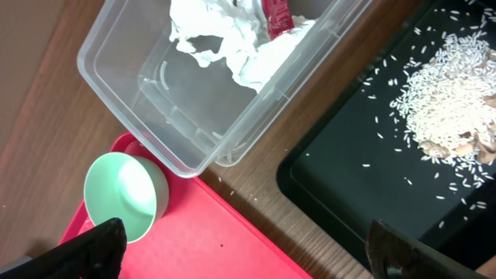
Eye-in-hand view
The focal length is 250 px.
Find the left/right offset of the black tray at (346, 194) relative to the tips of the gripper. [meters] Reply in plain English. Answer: The left/right displacement of the black tray at (346, 194) relative to the tool tip is 0.112 meters right.
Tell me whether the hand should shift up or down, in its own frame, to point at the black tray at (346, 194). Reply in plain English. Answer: To aim directly at the black tray at (346, 194), the end effector must shift, in its own frame, down.
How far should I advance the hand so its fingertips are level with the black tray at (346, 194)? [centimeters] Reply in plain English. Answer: The fingertips would draw level with the black tray at (346, 194) after a forward move of 15.8 centimeters.
